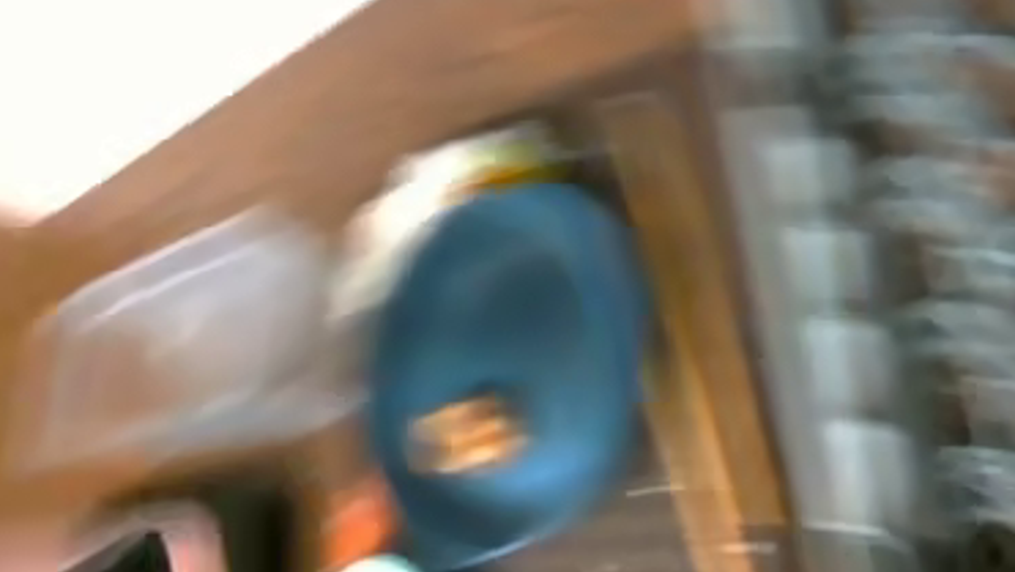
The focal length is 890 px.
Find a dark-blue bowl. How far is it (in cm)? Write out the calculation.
Position in the image: (512, 321)
Edge pixels: (485, 559), (525, 186)
Apparent size = √((525 - 485)² + (559 - 186)²) = 375 px
Physical size ≈ 19.7 cm
Distance = focal length × physical size / apparent size = 890 × 19.7 / 375 = 46.8 cm
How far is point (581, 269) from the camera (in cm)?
48.2
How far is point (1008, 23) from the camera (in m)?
0.367
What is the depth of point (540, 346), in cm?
50.0
